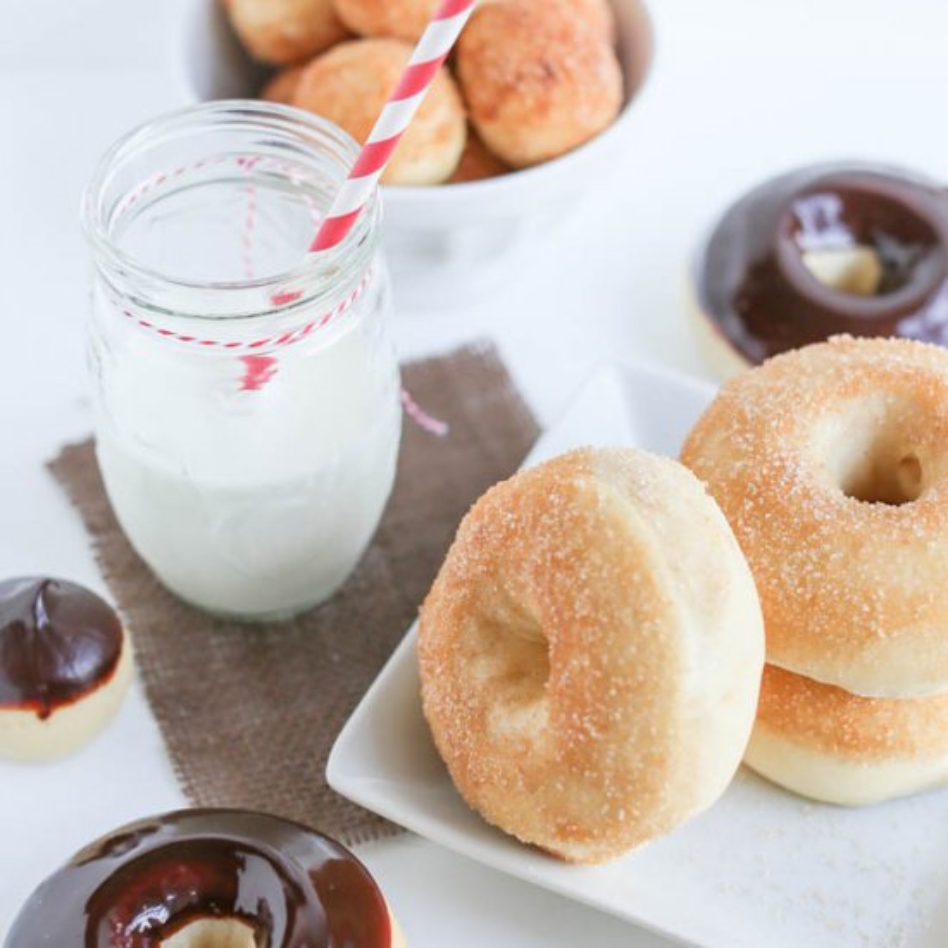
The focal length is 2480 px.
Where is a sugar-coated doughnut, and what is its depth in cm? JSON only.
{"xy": [592, 652], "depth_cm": 52.6}
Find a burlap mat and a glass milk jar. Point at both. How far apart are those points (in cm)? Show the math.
Burlap mat: pixel (323, 654), depth ≈ 63.4 cm
Glass milk jar: pixel (238, 355), depth ≈ 57.4 cm
Offset across the image ≈ 7.5 cm
Depth offset = 63.4 − 57.4 = 6.0 cm
Straight-line distance = √(offset across the image² + depth offset²) = √(7.5² + 6.0²) = 9.6 cm
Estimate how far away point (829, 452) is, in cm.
58.3
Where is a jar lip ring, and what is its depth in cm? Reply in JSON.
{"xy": [181, 126], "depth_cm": 60.2}
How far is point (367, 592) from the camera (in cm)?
65.0
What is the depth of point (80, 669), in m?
0.591
